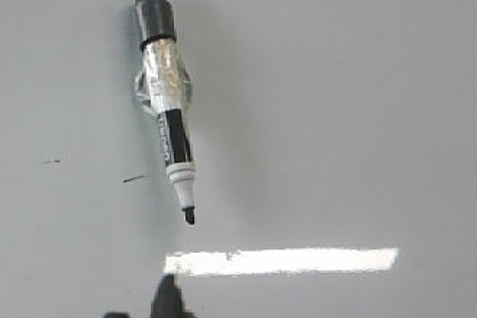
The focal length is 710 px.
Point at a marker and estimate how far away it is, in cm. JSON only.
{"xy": [161, 83], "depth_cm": 35.8}
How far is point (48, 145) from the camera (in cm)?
37.7
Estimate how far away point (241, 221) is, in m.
0.373
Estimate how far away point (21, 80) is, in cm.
38.4
